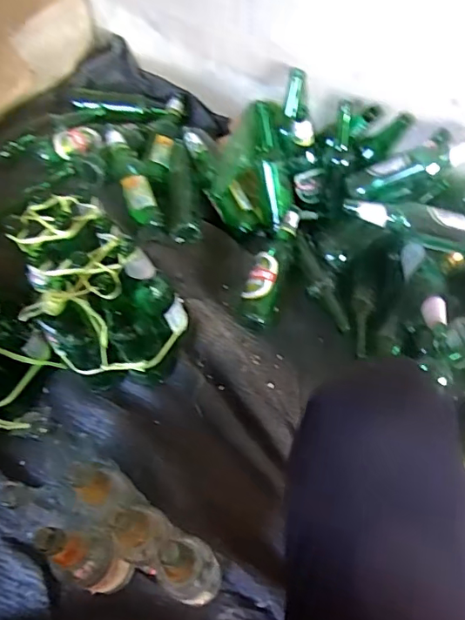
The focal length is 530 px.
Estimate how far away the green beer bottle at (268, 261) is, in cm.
100.8
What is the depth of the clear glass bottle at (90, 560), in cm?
65.5
